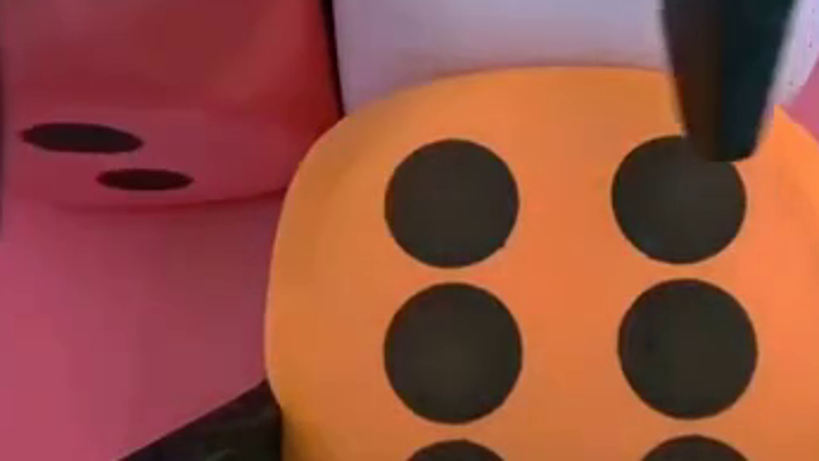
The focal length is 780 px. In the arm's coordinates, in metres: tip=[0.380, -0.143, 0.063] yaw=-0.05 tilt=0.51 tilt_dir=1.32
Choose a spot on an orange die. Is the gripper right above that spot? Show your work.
Orange die: at (566, 333)
Going straight down, the gripper lands at: (578, 412)
Offset right in the image ≈ -0.003 m
Offset up in the image ≈ 0.010 m
Image right, in the arm's axes = (cos(yaw), sin(yaw)) = (cos(-0.05), sin(-0.05)) = (0.999, -0.050)
Image up, in the arm's axes = (-sin(yaw), cos(yaw)) = (0.050, 0.999)
Move = offset right × image right + offset up × image up = -0.003 × (0.999, -0.050) + 0.010 × (0.050, 0.999) = (-0.002, 0.010) m
Target = tip + move = (0.380, -0.143) + (-0.002, 0.010) = (0.378, -0.133) m
Length of the move = √((-0.002)² + 0.010²) = 0.010 m
Lined up (within 0.02 m)? 0.010 < 0.02, so yes
